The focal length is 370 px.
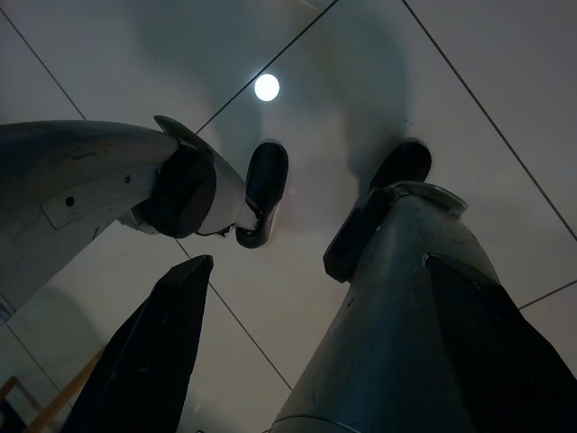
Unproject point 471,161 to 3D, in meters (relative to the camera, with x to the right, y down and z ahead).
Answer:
(0.294, -0.083, 0.567)

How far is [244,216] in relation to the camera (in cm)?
49.0

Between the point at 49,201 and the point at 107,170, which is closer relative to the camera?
the point at 49,201

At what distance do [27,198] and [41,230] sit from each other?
17 mm

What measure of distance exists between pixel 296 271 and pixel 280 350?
18.6 centimetres

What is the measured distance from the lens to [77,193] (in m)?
0.19

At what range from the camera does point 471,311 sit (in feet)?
0.28

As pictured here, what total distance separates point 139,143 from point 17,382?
1083 millimetres

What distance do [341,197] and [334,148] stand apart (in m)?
0.09

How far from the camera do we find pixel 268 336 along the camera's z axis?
754 millimetres

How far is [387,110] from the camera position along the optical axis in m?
0.58

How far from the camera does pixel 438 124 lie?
1.858ft

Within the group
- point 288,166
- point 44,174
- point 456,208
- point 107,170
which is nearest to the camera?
point 44,174

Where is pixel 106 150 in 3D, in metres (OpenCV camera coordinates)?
(-0.105, -0.037, 0.210)

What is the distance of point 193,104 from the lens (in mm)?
664

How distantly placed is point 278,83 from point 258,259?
0.33 meters

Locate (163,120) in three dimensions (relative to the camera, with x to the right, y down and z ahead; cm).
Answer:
(-11.6, -8.8, 33.8)

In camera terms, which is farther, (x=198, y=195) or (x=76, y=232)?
(x=198, y=195)

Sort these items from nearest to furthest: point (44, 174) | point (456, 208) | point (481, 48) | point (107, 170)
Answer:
point (44, 174) → point (107, 170) → point (456, 208) → point (481, 48)

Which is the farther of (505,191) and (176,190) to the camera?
(505,191)

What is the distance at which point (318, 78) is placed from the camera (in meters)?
0.60

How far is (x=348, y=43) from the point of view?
572 millimetres

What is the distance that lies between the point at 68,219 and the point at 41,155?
34mm
